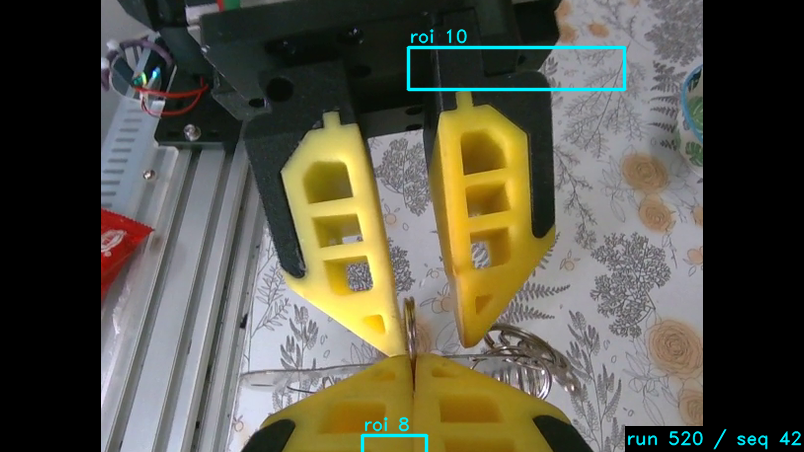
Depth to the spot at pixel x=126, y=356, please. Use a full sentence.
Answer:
From the viewpoint of this photo, the spot at pixel x=126, y=356 is 10.6 inches away.
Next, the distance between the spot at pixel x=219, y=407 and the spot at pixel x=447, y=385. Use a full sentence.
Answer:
As the crow flies, the spot at pixel x=219, y=407 to the spot at pixel x=447, y=385 is 9.6 inches.
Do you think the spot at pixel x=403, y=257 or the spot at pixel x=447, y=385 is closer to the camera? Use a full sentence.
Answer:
Between the spot at pixel x=403, y=257 and the spot at pixel x=447, y=385, the one closer to the camera is the spot at pixel x=447, y=385.
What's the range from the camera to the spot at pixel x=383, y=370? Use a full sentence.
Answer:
The camera depth at the spot at pixel x=383, y=370 is 3.2 inches.
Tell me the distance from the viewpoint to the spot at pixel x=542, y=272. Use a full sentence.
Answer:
The distance between the lens and the spot at pixel x=542, y=272 is 11.5 inches.
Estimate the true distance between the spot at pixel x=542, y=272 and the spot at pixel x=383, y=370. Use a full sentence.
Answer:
The spot at pixel x=383, y=370 lies at a distance from the spot at pixel x=542, y=272 of about 9.4 inches.
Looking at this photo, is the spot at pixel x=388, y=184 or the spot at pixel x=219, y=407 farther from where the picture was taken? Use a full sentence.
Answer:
Of the pair the spot at pixel x=388, y=184 and the spot at pixel x=219, y=407, the one farther out is the spot at pixel x=388, y=184.
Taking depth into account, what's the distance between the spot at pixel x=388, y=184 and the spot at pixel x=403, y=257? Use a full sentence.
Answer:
A string stretched from the spot at pixel x=388, y=184 to the spot at pixel x=403, y=257 would measure 2.6 inches.
